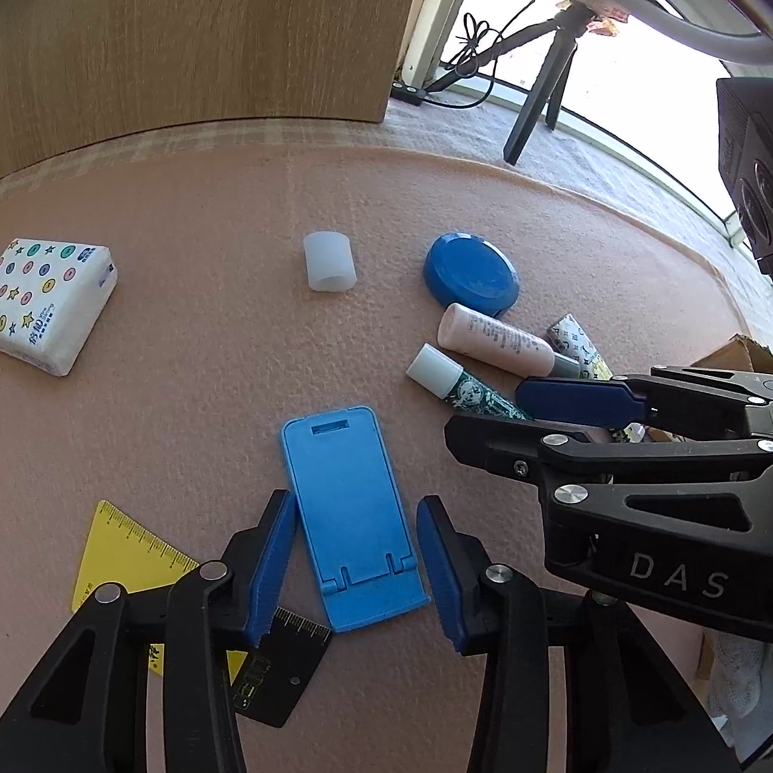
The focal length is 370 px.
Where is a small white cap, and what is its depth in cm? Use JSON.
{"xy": [431, 368], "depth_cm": 14.0}
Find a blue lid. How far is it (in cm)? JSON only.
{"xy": [465, 269], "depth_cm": 16.2}
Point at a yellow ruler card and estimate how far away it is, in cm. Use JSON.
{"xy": [121, 551], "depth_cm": 10.7}
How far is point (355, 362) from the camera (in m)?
0.149
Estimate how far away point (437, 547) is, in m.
0.092
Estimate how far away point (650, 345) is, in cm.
20.0
